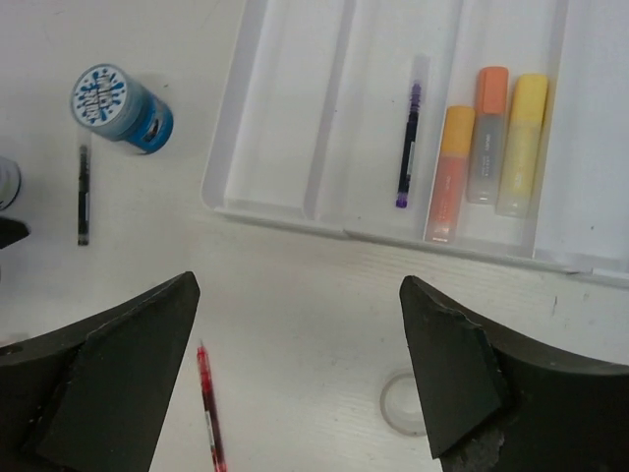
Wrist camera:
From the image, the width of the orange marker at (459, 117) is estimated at 2.4 centimetres.
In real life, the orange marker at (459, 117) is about 11.7 centimetres long.
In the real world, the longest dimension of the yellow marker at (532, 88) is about 11.8 centimetres.
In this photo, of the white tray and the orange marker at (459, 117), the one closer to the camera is the orange marker.
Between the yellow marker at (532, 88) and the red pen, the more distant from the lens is the red pen.
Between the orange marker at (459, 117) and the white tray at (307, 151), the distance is 13.8 centimetres.
